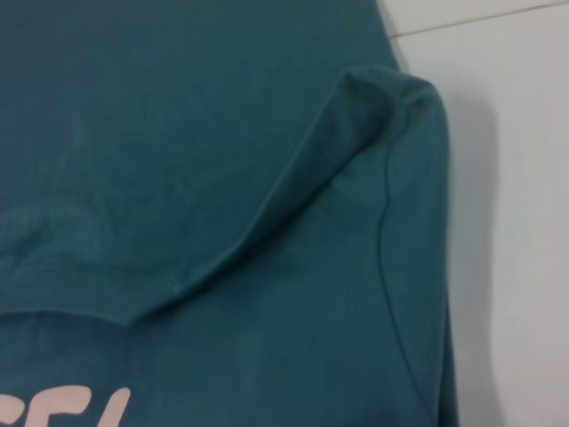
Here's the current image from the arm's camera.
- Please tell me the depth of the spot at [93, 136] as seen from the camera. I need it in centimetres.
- 36.1 cm
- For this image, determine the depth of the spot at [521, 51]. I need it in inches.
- 11.6 in
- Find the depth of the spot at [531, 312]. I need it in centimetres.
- 22.6 cm
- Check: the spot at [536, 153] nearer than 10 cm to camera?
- no
